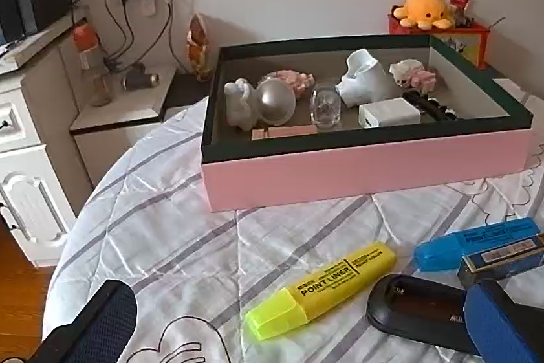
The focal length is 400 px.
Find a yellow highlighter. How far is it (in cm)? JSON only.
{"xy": [320, 290], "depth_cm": 22.7}
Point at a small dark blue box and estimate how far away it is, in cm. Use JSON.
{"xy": [508, 259], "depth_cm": 23.0}
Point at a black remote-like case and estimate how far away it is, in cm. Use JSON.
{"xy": [420, 312], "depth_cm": 20.9}
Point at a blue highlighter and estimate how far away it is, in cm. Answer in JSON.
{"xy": [478, 242], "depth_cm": 25.0}
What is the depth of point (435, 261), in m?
0.24
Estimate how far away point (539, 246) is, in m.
0.23
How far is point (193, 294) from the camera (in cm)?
24.0
